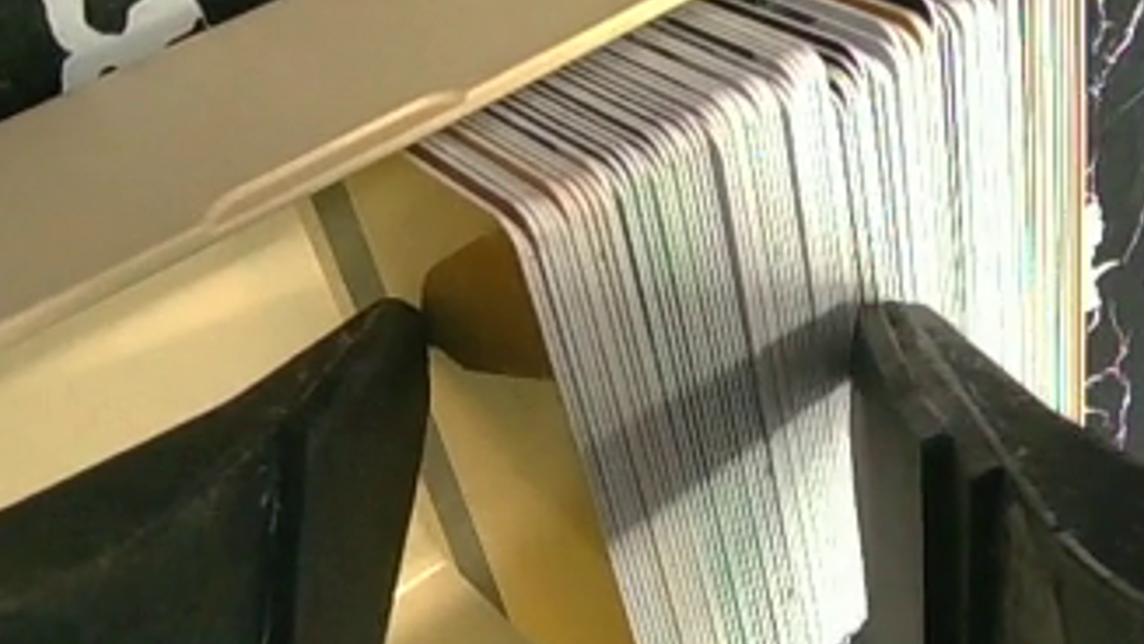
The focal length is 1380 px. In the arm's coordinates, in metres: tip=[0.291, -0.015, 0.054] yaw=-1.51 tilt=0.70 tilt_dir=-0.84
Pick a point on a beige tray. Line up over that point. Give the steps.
Beige tray: at (15, 306)
Going straight down, the gripper lands at: (637, 325)
Error right in the picture ≈ -0.059 m
Error up in the picture ≈ 0.023 m
Picture right, in the arm's axes = (cos(yaw), sin(yaw)) = (cos(-1.51), sin(-1.51)) = (0.061, -0.998)
Picture up, in the arm's axes = (-sin(yaw), cos(yaw)) = (0.998, 0.061)
Move = error right * picture right + error up * picture up = -0.059 * (0.061, -0.998) + 0.023 * (0.998, 0.061) = (0.019, 0.060) m
Goal = tip + move = (0.291, -0.015) + (0.019, 0.060) = (0.310, 0.045) m
Distance to move = sqrt(0.019^2 + 0.060^2) = 0.063 m
Lined up before the move (within 0.02 m)? 0.063 >= 0.02, so no
